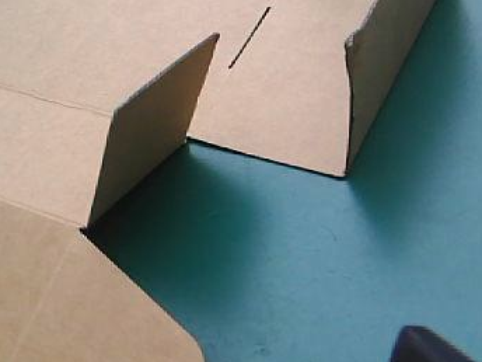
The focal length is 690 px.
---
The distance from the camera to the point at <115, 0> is 21 in.
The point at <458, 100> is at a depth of 16 in.
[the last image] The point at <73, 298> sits 14 in from the camera.
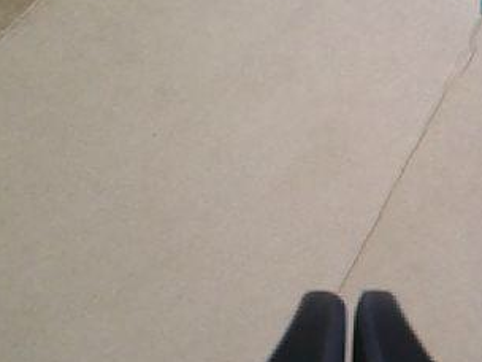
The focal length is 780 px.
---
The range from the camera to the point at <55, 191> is 13 in.
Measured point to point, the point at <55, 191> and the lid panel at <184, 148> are 2 in apart.
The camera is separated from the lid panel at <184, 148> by 13 in.
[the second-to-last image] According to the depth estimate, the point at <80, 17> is 21 in from the camera.
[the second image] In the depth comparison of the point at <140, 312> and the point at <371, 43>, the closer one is the point at <140, 312>.
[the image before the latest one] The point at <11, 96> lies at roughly 19 in from the camera.
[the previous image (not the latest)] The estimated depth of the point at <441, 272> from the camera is 13 in.
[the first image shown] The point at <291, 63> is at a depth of 18 in.
